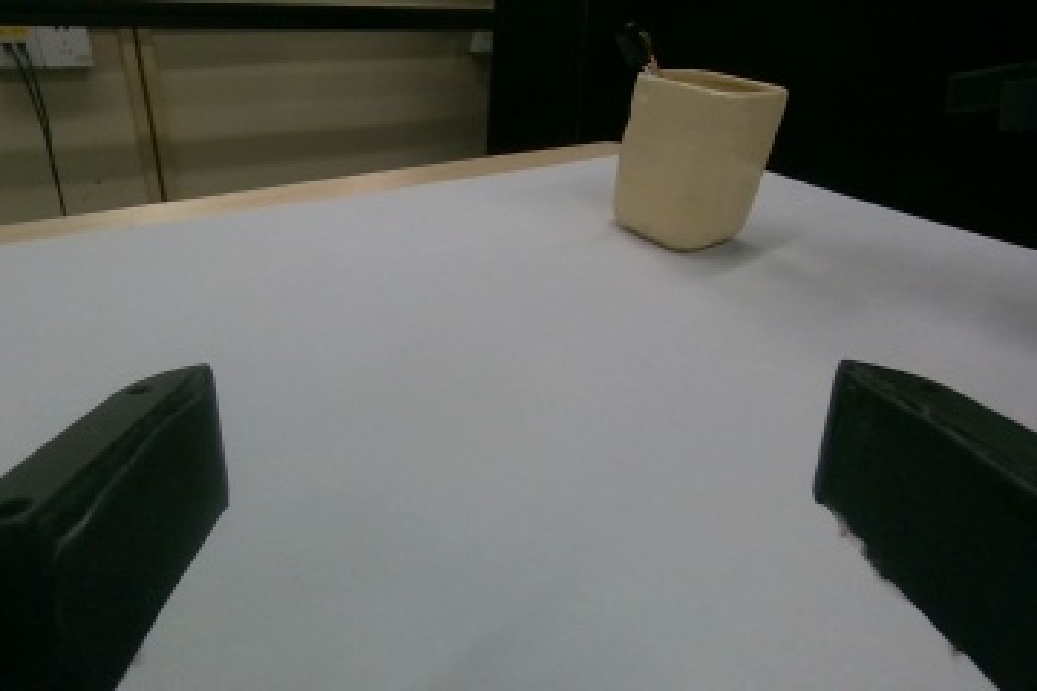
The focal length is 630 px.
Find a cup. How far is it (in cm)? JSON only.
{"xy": [707, 113], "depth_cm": 39.6}
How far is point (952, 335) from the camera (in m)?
0.374
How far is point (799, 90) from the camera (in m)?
1.088
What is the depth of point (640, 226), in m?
0.459
